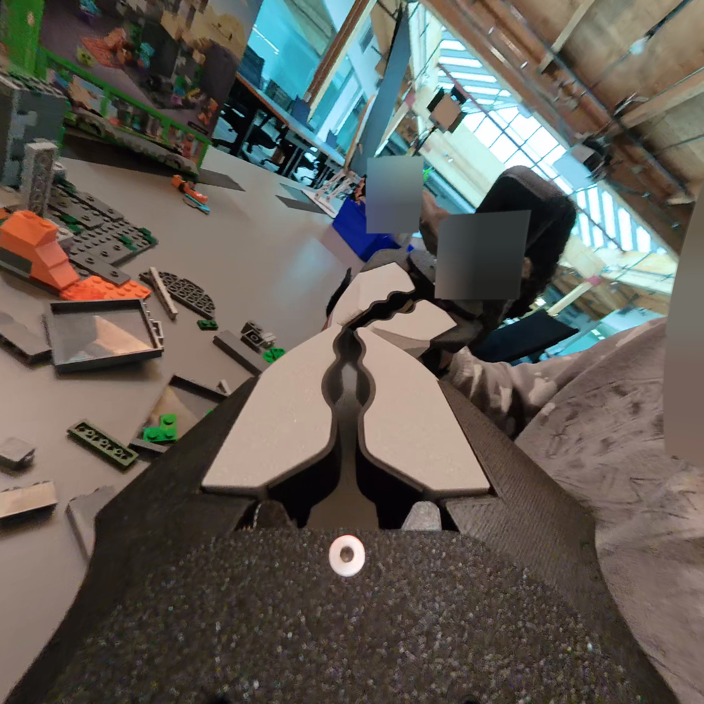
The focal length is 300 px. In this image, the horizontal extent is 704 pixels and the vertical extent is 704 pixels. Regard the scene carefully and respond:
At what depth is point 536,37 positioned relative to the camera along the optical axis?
345.8 cm

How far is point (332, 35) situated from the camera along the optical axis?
16.261ft

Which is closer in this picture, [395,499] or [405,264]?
[395,499]

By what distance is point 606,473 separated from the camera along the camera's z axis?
0.732 feet

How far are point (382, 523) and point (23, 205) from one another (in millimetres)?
310

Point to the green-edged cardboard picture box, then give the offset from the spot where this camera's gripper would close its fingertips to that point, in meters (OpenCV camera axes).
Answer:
[125, 57], offset (-0.252, -0.320, 0.187)

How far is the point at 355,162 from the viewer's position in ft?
3.397

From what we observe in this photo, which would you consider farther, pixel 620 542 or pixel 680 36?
pixel 680 36

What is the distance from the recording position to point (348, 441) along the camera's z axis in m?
0.273

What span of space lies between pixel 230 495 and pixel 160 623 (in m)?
0.022

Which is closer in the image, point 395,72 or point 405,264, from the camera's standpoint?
point 405,264

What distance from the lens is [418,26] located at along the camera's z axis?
4.850 m

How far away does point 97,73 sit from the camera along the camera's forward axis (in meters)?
0.323

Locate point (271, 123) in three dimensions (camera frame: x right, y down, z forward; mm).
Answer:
(-911, -2603, 3357)

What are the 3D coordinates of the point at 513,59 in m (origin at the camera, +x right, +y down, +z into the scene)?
(2.115, -3.815, 3.858)

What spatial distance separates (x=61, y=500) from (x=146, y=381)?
0.076 metres

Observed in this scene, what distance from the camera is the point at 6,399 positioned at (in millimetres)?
139

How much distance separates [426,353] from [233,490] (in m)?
0.158
